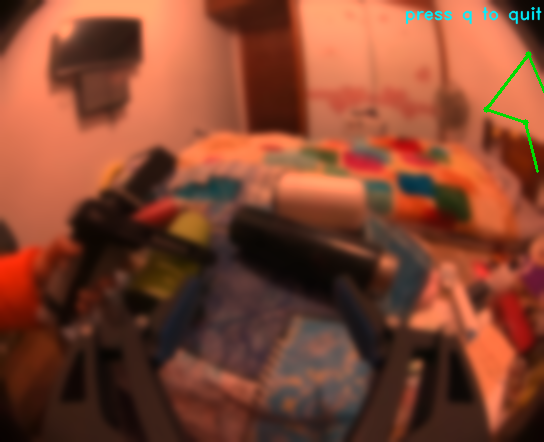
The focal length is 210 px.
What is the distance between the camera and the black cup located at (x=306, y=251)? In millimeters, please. 220
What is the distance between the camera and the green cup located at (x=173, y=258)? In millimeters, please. 196
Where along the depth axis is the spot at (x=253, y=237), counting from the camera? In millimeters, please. 257
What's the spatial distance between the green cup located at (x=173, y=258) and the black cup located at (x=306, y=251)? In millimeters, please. 137
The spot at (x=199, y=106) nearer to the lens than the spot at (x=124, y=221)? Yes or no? no
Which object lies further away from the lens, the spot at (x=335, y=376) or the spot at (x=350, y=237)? spot at (x=350, y=237)
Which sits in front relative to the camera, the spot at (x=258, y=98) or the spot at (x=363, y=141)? spot at (x=363, y=141)
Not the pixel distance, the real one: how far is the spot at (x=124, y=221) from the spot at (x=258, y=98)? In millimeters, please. 2953
